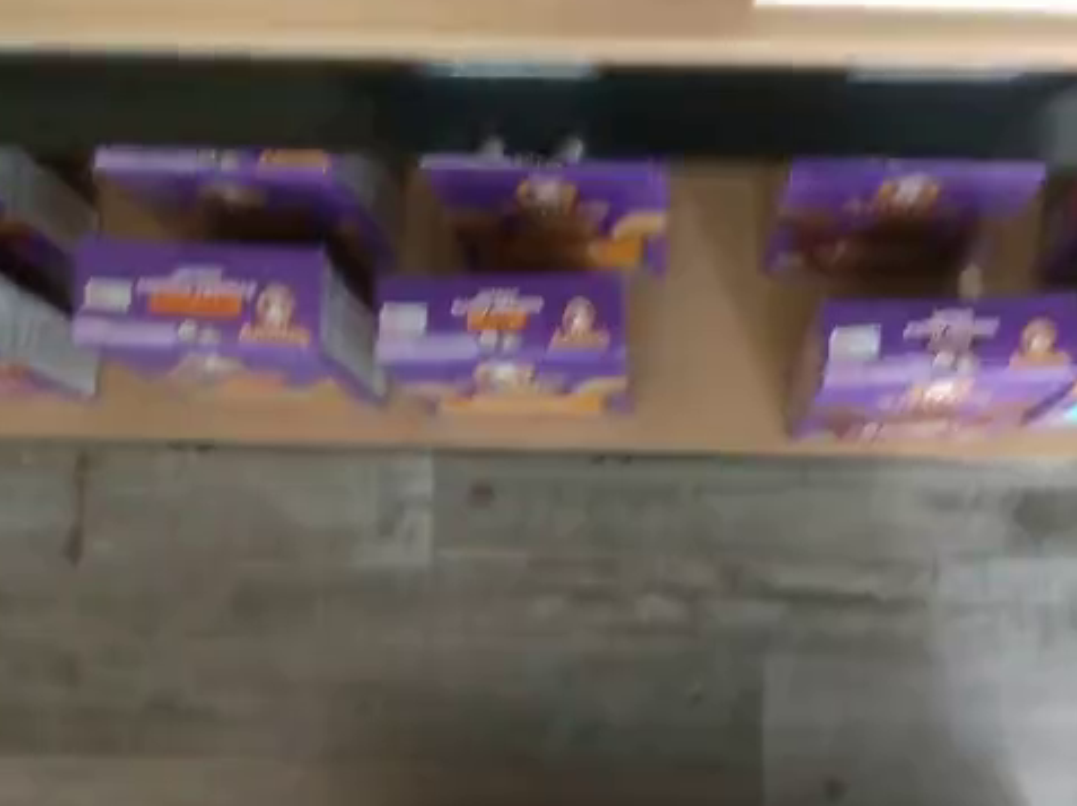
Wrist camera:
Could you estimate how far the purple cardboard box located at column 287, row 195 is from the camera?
Around 79.5 centimetres.

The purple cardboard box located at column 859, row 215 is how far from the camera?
Around 78.8 centimetres.

